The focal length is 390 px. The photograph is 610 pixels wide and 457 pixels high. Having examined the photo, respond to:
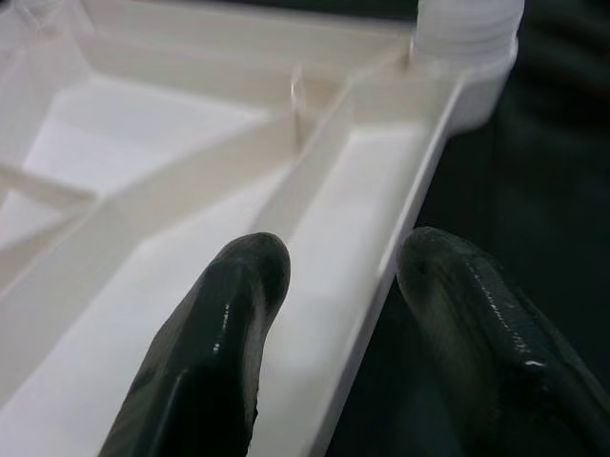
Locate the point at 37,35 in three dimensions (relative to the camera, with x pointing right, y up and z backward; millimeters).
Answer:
(-184, 132, -259)

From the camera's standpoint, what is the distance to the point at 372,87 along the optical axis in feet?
0.635

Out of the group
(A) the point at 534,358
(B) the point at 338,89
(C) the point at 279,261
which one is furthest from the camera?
(B) the point at 338,89

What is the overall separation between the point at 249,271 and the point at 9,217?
0.548 ft

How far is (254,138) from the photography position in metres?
0.187

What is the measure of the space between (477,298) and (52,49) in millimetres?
314

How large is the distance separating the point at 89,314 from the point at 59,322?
1.0 cm

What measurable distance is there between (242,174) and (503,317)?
0.145 m

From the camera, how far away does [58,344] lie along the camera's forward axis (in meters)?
0.144

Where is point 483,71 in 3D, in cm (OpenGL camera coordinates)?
(8.5, 7.6, -18.4)

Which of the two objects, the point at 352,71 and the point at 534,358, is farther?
the point at 352,71

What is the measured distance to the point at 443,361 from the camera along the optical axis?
7.1 centimetres

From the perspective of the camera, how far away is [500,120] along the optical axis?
0.674 feet

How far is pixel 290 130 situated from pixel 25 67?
194 mm

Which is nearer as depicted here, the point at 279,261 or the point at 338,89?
the point at 279,261

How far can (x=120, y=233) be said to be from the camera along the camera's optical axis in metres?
0.165

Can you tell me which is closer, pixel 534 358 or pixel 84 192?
pixel 534 358

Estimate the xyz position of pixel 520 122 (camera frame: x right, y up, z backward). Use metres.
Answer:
(0.114, 0.057, -0.203)

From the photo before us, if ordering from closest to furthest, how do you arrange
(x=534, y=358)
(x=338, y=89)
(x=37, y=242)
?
(x=534, y=358) → (x=37, y=242) → (x=338, y=89)

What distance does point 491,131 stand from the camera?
202 mm

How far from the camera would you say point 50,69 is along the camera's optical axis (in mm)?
258

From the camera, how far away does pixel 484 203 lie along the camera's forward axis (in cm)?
17.4
